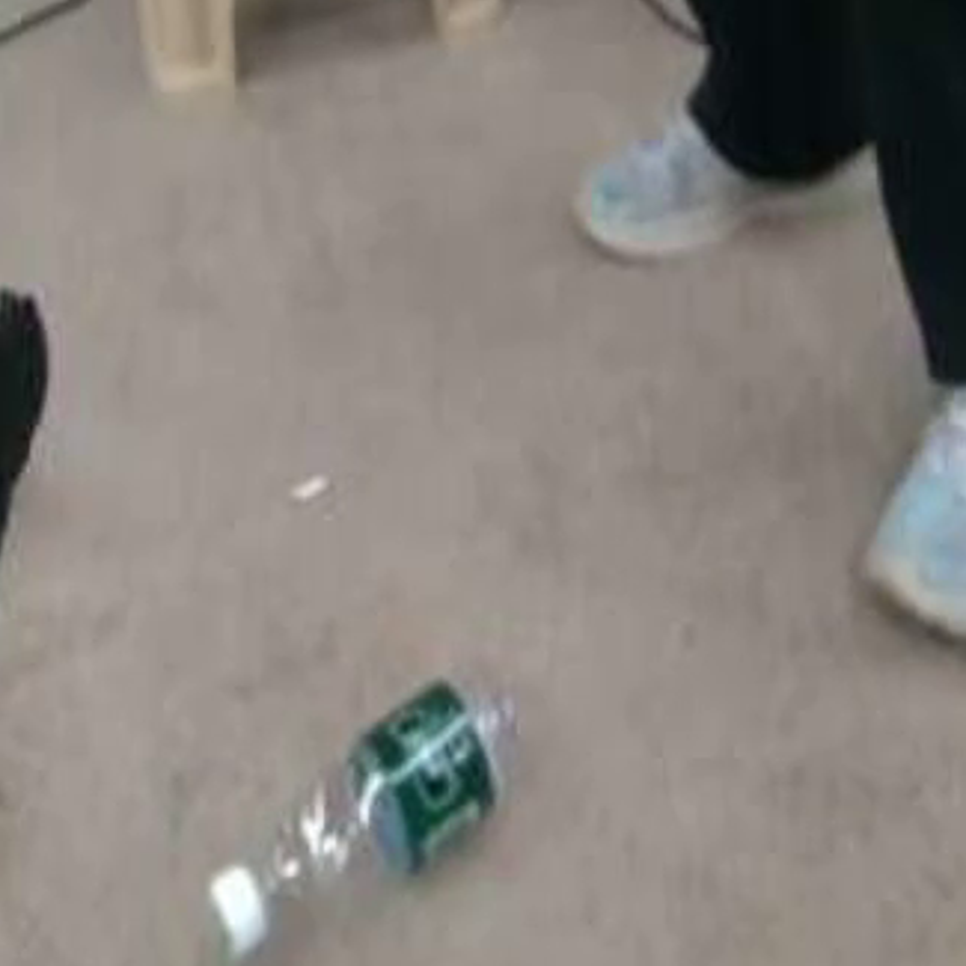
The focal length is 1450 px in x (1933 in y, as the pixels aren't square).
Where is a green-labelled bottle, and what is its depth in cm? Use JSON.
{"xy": [370, 812], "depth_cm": 75.8}
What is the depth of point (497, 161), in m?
1.355
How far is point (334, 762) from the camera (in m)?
0.829
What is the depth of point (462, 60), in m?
1.527
